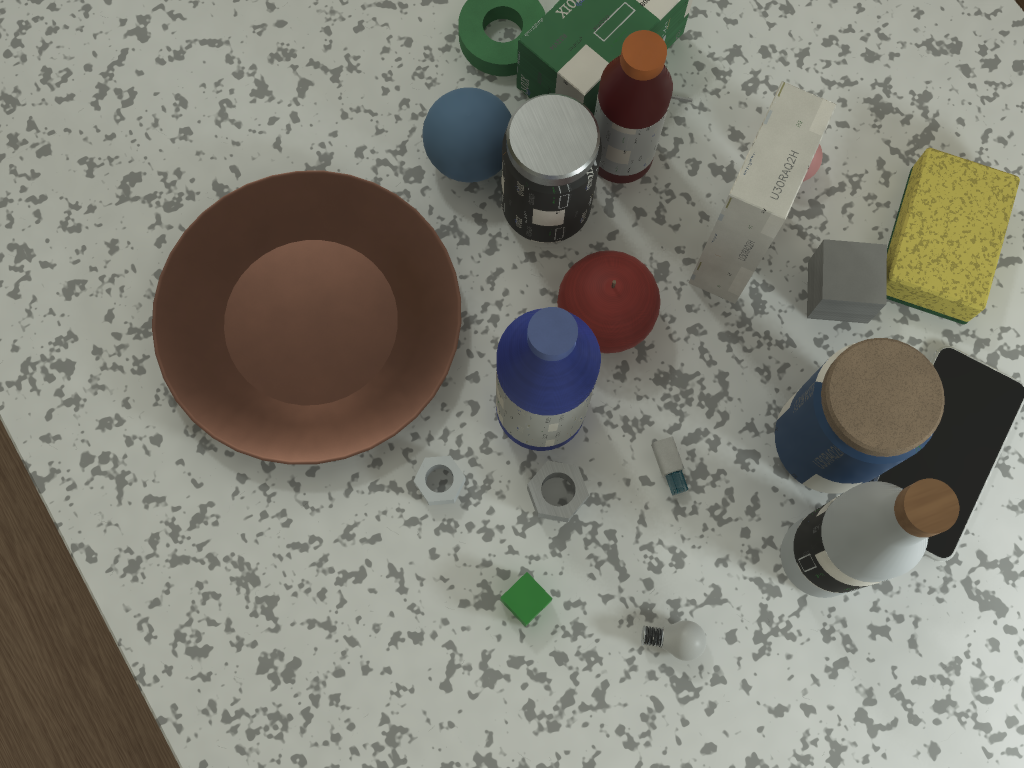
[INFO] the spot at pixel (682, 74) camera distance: 38.8 inches
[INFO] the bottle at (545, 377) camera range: 29.8 inches
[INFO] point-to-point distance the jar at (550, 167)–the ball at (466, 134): 3.7 inches
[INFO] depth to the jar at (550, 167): 32.9 inches
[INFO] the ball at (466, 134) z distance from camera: 35.3 inches
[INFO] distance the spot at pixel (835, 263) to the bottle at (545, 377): 10.6 inches
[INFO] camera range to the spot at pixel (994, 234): 36.0 inches
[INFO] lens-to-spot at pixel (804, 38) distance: 39.2 inches
